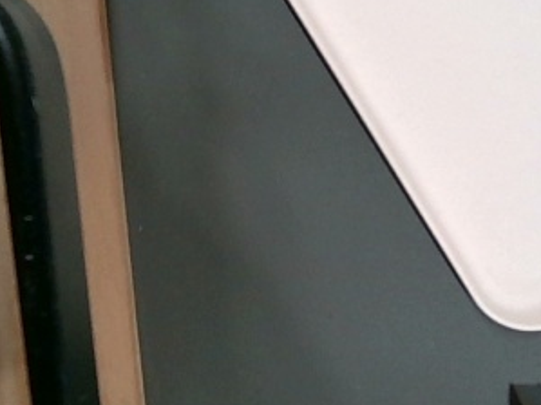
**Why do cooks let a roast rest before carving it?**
Resting helps the meat hold on to its juices when it's cut.

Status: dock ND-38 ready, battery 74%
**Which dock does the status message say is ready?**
ND-38

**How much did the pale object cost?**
I can't tell from the photo.

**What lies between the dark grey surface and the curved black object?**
A brown strip lies between them.

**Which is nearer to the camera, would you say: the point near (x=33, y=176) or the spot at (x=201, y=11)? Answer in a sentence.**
Of the point near (x=33, y=176) and the spot at (x=201, y=11), the shallower in depth is the point near (x=33, y=176).

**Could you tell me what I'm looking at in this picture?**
It's a close view of a flat dark grey surface with a pale, round-cornered object on the right, and a brown strip and a curved black object on the left.

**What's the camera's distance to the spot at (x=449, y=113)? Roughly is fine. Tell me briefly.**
The spot at (x=449, y=113) is at a depth of 362 mm.

